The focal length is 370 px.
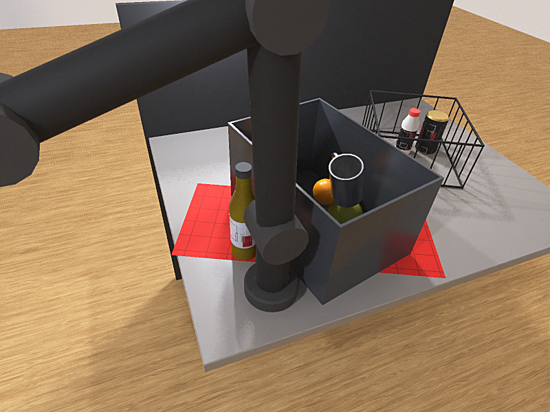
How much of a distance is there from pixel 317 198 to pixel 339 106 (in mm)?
629

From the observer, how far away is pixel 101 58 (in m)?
0.349

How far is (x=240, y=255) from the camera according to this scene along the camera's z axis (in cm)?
79.9

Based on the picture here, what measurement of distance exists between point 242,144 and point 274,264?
0.927 feet

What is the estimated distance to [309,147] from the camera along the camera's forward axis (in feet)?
3.310

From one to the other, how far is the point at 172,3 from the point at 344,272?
79.8cm

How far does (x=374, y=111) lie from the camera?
3.448 feet

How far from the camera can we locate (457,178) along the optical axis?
41.99 inches

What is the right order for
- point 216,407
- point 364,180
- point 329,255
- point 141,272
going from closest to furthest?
point 329,255 < point 364,180 < point 216,407 < point 141,272

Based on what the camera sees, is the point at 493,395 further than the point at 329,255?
Yes

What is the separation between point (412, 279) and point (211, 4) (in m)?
0.664

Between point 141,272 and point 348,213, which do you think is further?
point 141,272

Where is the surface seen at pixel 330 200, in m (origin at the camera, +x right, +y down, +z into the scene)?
(0.126, -0.012, 0.838)

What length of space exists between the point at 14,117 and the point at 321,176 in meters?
0.785

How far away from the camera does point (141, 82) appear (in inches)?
14.46

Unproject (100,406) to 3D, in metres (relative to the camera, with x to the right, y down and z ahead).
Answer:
(-0.591, 0.680, 1.250)

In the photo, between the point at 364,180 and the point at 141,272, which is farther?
the point at 141,272

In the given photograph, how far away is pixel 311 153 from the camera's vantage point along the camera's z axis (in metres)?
1.031

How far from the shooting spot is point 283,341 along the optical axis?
2.251 ft

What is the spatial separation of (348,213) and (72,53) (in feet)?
2.017

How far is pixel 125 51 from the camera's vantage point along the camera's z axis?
0.351 meters

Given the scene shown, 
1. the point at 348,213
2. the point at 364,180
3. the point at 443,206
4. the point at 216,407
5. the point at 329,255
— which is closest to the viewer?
the point at 329,255

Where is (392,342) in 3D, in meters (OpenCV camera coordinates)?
(0.471, 0.545, 1.472)
